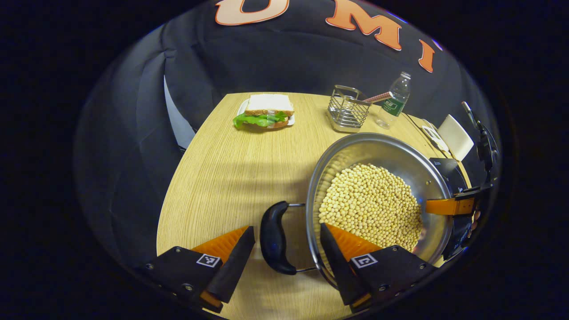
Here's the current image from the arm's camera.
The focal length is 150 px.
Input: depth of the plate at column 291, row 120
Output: around 298mm
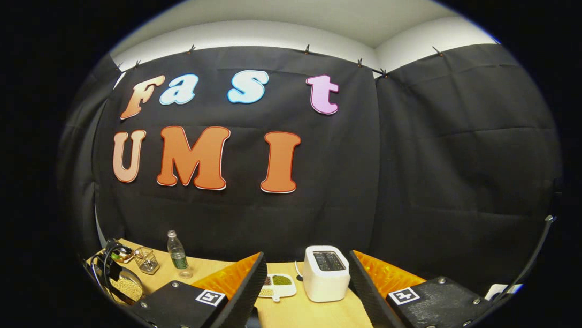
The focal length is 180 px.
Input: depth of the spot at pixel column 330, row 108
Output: around 840mm
